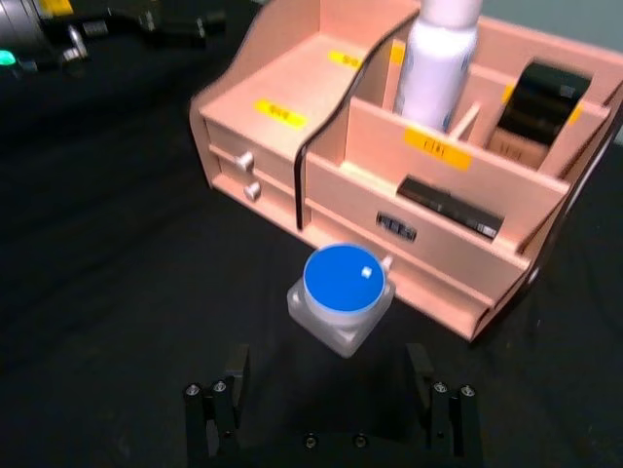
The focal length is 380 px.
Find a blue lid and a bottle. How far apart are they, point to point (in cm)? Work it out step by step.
Blue lid: at (343, 275), depth: about 25.4 cm
Bottle: at (442, 39), depth: about 23.1 cm
Offset across the image: about 15.7 cm
Depth offset = 25.4 - 23.1 = 2.3 cm
Total distance = sqrt(offset across the image^2 + depth offset^2) = sqrt(15.7^2 + 2.3^2) = 15.9 cm
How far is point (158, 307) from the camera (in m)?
0.30
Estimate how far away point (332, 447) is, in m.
0.10
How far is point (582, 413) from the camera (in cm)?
25.1
